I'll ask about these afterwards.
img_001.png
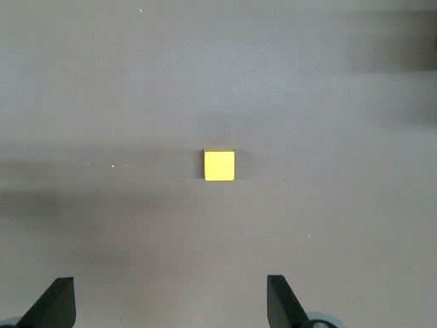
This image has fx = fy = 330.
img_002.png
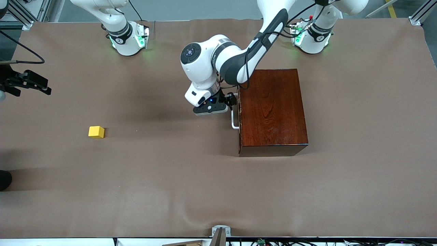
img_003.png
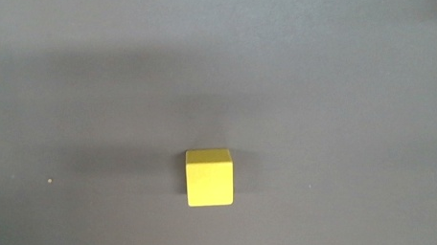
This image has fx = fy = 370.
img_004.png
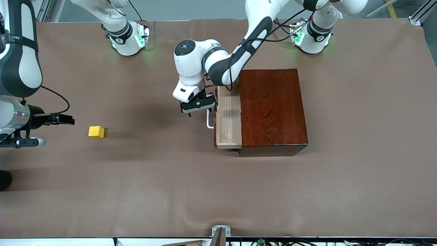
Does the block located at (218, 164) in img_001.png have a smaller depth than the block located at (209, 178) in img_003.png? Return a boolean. False
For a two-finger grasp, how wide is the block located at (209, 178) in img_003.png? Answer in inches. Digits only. 2.0
